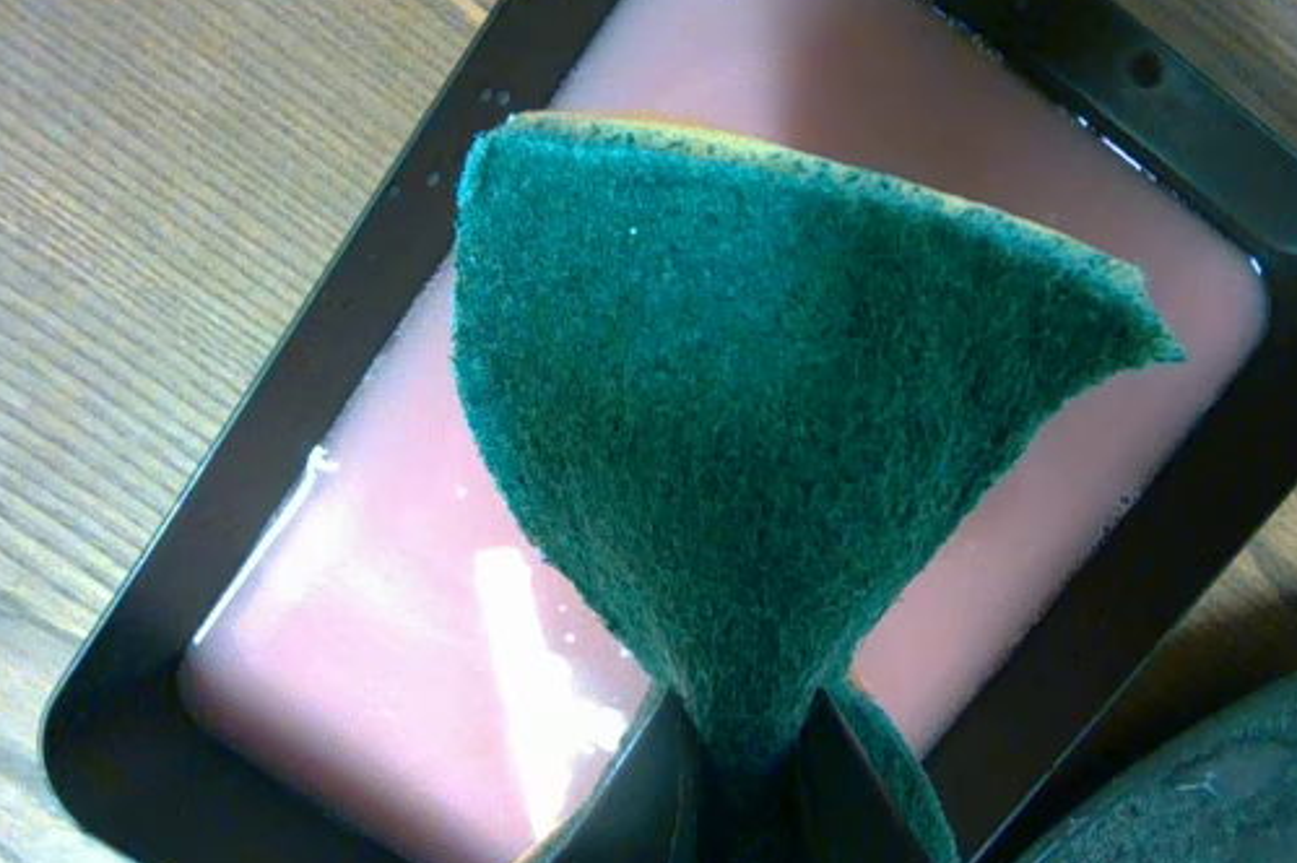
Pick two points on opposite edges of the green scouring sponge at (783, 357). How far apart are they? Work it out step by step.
Actual span ≈ 5.2 cm
Edges: (654, 677), (859, 169)
Span in pixels = √((859 - 654)² + (677 - 169)²) = 548 px
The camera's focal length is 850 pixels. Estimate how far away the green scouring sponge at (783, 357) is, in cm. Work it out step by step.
Distance from the camera = focal length × actual span / span in pixels = 850 × 5.2 / 548 = 8.1 cm
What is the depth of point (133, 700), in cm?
20.4
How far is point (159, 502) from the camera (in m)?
0.22
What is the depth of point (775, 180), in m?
0.07
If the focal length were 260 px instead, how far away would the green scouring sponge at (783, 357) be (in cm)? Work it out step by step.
Distance from the camera = focal length × actual span / span in pixels = 260 × 5.2 / 548 = 2.5 cm
